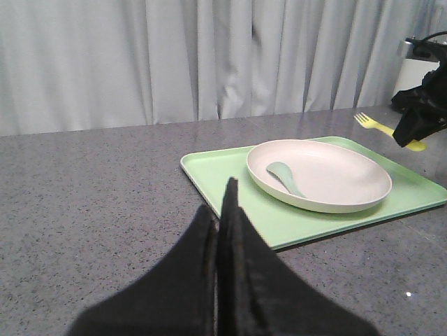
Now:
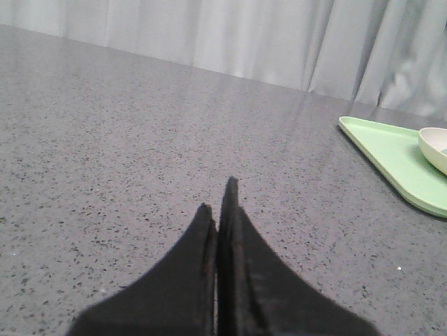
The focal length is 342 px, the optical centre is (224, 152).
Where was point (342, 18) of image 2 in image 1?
[161, 52]
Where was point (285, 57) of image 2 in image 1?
[119, 98]
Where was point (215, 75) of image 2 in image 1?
[49, 138]
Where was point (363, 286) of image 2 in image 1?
out of view
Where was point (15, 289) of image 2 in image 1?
out of view
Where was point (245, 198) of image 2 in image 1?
hidden
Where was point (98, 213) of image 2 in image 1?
out of view
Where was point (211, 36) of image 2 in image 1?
[31, 98]
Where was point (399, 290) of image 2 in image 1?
out of view
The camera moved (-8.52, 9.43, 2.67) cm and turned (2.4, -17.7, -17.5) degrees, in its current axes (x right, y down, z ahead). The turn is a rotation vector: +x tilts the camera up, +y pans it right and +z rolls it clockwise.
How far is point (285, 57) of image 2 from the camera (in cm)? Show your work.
In image 1: (119, 98)
Lens distortion: small
With the camera's turn undone = (119, 98) rotated by (-2.4, 17.7, 17.5) degrees = (244, 102)
Parallax in y = 102 - 57 = 45 px
Pixels from centre = 102 - 152 = -50 px
Depth = (focal length * move down - pixels from centre * move ahead) / parallax = (342 * 9.43 - (-50) * 2.67) / 45 = (3225.06 - (-133.5)) / 45 = 3358.56 / 45 = 74.6 cm
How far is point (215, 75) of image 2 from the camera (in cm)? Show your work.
In image 1: (49, 138)
Lens distortion: small
With the camera's turn undone = (49, 138) rotated by (-2.4, 17.7, 17.5) degrees = (175, 121)
Parallax in y = 121 - 75 = 46 px
Pixels from centre = 121 - 152 = -31 px
Depth = (focal length * move down - pixels from centre * move ahead) / parallax = (342 * 9.43 - (-31) * 2.67) / 46 = (3225.06 - (-82.77)) / 46 = 3307.83 / 46 = 71.9 cm
